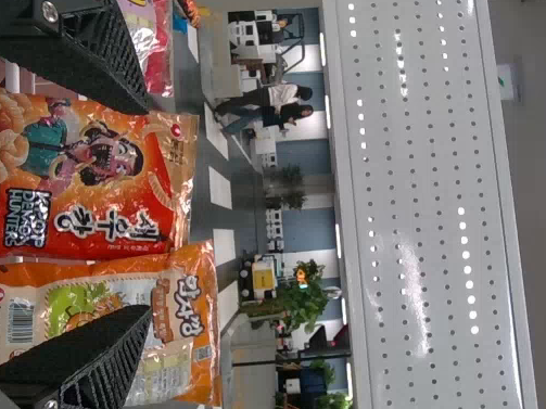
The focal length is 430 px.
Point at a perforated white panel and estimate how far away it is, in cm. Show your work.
Position in the image: (429, 212)
Edges: (337, 220), (514, 202)
Apparent span = √((514 − 337)² + (220 − 202)²) = 178 px
Actual span ≈ 19.6 cm
Depth = focal length × actual span ÷ apparent span = 430 × 19.6 ÷ 178 = 47.3 cm
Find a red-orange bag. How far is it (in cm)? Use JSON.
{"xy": [92, 183], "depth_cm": 39.3}
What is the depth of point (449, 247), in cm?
45.7
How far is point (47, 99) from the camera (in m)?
0.38
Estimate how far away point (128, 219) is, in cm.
40.9
